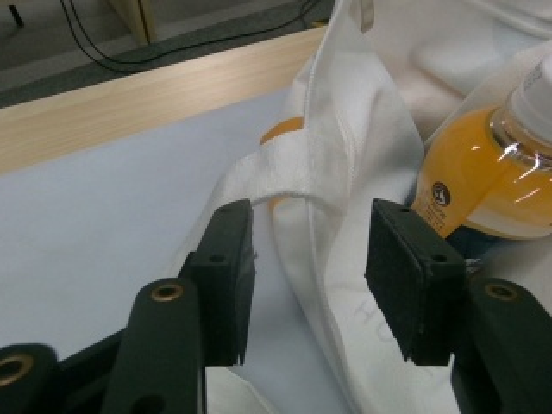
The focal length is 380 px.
i need the depth for the point at [285, 112]
Answer in centimetres.

27.1 centimetres.

Along the viewing direction, how far away is the point at [119, 197], in centimetres?

27.5 centimetres.

Does the camera see the point at [71, 38] from a shorter distance than the point at [118, 95]? (yes/no)

No.

Who's farther from the camera here, the point at [218, 261] or the point at [94, 194]?

The point at [94, 194].

Along the viewing direction, how far away is the point at [164, 373], in centimetres?

5.2 centimetres.

What is the distance between the point at [119, 197] and the point at [118, 95], measured point to point, in centimetres?

13.7 centimetres.

Kindly provide the distance between the point at [71, 38] and the point at [285, 112]. Answer in centimetres.

155.0 centimetres.

